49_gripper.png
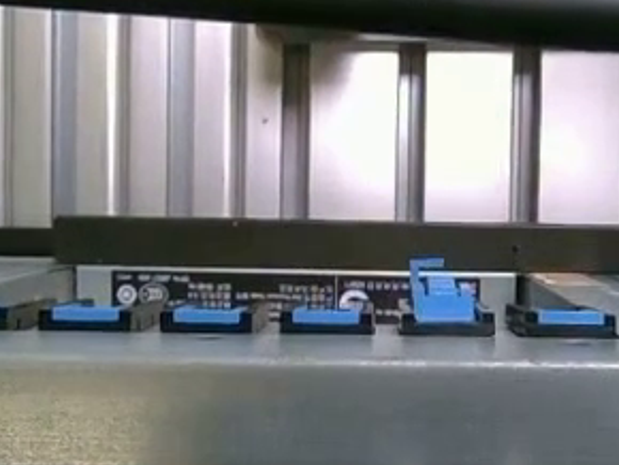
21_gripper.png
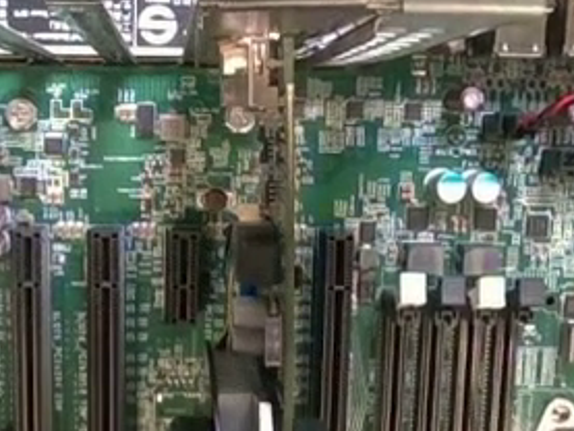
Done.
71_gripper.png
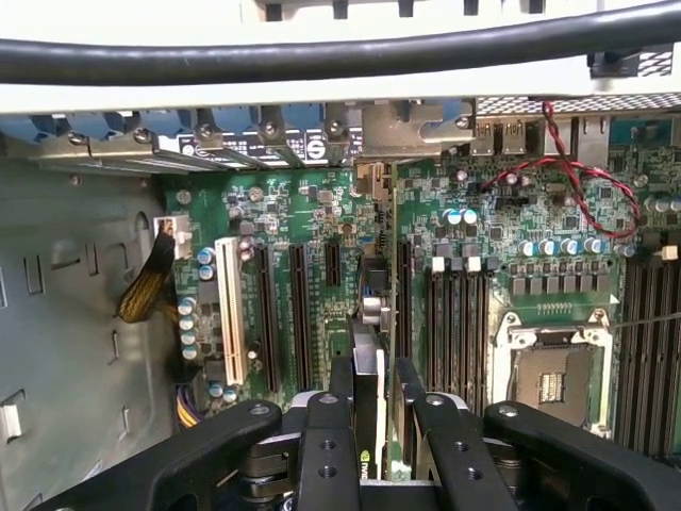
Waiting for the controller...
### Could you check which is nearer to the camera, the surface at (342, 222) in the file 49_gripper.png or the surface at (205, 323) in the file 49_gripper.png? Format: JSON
{"value": "surface at (205, 323) in the file 49_gripper.png"}

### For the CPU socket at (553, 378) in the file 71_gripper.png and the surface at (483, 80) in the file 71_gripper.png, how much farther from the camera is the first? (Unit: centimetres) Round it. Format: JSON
{"value_cm": 17}

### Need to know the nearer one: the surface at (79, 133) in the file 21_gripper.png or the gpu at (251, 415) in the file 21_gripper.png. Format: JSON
{"value": "gpu at (251, 415) in the file 21_gripper.png"}

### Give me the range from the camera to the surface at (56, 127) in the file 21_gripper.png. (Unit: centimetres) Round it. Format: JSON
{"value_cm": 21}

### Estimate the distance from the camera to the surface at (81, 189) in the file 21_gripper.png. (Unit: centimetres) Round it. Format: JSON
{"value_cm": 22}

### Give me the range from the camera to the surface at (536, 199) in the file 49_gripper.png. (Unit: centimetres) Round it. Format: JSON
{"value_cm": 28}

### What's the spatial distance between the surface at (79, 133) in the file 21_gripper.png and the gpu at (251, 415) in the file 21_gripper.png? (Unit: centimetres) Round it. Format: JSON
{"value_cm": 10}

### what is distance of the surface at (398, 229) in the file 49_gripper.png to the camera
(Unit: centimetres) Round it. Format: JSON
{"value_cm": 27}

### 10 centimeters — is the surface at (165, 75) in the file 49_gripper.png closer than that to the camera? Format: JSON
{"value": false}

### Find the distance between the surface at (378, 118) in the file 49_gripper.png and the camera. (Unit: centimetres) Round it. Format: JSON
{"value_cm": 29}

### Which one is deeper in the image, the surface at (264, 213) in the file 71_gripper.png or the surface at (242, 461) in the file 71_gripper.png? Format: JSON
{"value": "surface at (264, 213) in the file 71_gripper.png"}

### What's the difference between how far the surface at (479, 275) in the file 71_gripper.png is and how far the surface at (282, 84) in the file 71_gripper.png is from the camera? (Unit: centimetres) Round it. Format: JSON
{"value_cm": 16}

